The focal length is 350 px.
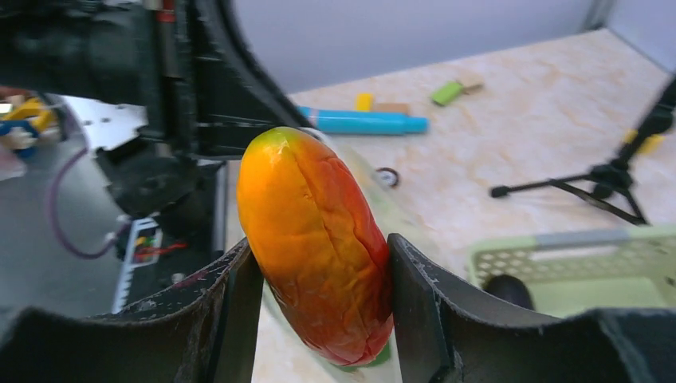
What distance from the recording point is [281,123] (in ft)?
0.729

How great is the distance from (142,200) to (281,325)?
195mm

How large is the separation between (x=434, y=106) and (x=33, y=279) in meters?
0.612

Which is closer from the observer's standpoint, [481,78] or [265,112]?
[265,112]

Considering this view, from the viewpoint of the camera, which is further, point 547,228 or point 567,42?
point 567,42

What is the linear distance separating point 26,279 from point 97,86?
1.287ft

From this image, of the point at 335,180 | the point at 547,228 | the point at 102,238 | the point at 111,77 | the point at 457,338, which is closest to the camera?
the point at 457,338

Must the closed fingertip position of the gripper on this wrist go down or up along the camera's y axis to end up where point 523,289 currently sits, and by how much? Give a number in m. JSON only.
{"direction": "down", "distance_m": 0.069}

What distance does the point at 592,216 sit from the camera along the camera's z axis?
405 millimetres

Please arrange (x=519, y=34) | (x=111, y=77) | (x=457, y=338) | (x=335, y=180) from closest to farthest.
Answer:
(x=457, y=338), (x=335, y=180), (x=111, y=77), (x=519, y=34)

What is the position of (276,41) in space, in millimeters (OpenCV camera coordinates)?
(-109, -268, 602)

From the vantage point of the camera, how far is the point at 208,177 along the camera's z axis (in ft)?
1.676

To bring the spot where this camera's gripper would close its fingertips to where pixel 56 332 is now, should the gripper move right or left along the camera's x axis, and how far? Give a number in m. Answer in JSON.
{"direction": "left", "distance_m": 0.028}

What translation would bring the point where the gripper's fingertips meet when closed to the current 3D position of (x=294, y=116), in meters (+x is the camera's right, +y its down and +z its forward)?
(-0.027, -0.075, 0.094)

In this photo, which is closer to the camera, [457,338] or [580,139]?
[457,338]

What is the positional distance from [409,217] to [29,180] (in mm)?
609

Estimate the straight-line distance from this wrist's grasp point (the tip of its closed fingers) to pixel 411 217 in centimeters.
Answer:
30.1

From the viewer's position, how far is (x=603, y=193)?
361mm

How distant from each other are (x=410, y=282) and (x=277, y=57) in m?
0.601

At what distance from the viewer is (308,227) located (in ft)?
0.338

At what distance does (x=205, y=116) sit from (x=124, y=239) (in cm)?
34.4

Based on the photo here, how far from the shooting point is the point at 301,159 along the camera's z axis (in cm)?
9.9

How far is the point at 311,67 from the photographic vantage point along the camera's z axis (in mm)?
650

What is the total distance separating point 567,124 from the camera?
0.498 meters

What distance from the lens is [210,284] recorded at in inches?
3.49

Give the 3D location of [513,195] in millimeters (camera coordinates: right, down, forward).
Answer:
(223, 2, 436)

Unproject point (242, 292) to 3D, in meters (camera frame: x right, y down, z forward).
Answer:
(-0.029, 0.030, 0.103)
